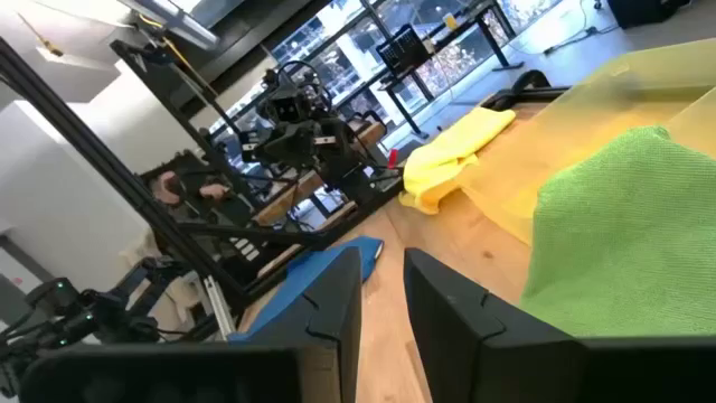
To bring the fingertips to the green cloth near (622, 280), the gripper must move 0.190 meters right, 0.096 meters down and 0.139 meters forward.
